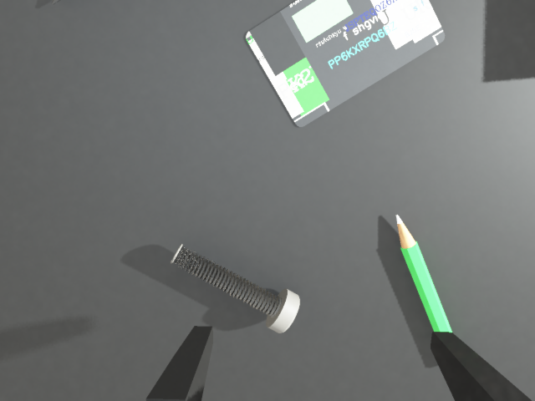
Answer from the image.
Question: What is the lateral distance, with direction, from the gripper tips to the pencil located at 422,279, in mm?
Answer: 63 millimetres right.

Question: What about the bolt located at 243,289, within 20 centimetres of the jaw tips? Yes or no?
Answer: Yes.

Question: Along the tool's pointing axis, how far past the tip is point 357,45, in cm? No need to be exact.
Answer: Around 9 centimetres.

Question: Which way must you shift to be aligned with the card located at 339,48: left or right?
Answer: Right.

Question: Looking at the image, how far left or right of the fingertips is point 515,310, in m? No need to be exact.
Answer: 0.12 metres right.

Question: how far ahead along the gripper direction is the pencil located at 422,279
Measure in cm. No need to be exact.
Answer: Around 8 centimetres.

